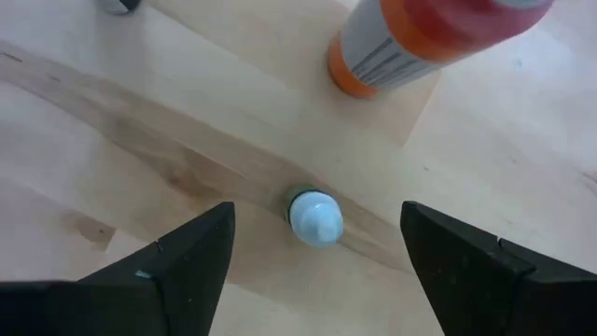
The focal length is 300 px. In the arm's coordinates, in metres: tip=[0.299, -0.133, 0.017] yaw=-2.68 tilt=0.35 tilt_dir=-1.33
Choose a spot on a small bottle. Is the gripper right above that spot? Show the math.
Small bottle: at (313, 215)
Going straight down, the gripper lands at: (327, 220)
Error right in the image ≈ -0.006 m
Error up in the image ≈ 0.003 m
Image right, in the arm's axes = (cos(yaw), sin(yaw)) = (cos(-2.68), sin(-2.68)) = (-0.895, -0.445)
Image up, in the arm's axes = (-sin(yaw), cos(yaw)) = (0.445, -0.895)
Move = error right × image right + error up × image up = -0.006 × (-0.895, -0.445) + 0.003 × (0.445, -0.895) = (0.007, 0.000) m
Goal = tip + move = (0.299, -0.133) + (0.007, 0.000) = (0.306, -0.133) m
Distance to move = √(0.007² + 0.000²) = 0.007 m
Lined up (within 0.02 m)? 0.007 < 0.02, so yes
